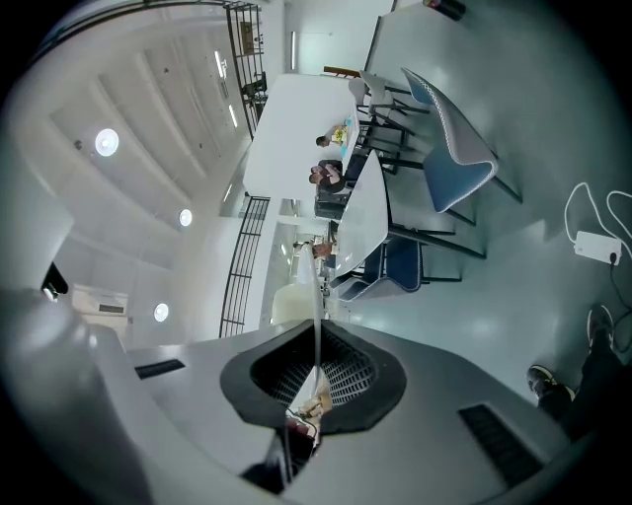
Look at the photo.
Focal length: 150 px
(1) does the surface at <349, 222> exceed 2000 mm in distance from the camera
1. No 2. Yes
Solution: 1
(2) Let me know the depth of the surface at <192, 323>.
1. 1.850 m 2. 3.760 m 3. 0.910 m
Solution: 2
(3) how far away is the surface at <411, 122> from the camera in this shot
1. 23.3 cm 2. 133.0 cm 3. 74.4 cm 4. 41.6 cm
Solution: 2
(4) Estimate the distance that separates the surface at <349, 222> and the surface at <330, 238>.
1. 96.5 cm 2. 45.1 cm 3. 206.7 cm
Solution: 3
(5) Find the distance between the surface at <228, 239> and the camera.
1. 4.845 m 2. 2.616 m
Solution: 1
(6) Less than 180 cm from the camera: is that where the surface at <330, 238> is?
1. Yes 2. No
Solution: 2
